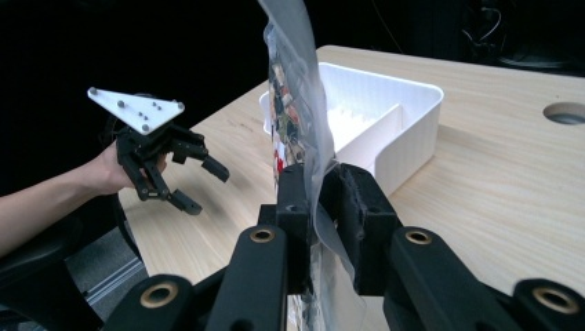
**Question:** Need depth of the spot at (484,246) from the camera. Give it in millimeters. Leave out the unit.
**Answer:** 286

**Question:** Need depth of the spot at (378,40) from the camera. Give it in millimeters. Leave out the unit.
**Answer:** 1517

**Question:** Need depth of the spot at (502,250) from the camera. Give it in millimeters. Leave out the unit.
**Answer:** 278

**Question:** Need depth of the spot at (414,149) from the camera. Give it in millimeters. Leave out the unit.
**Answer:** 334

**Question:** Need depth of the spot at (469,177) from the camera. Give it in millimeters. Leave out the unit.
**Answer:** 347

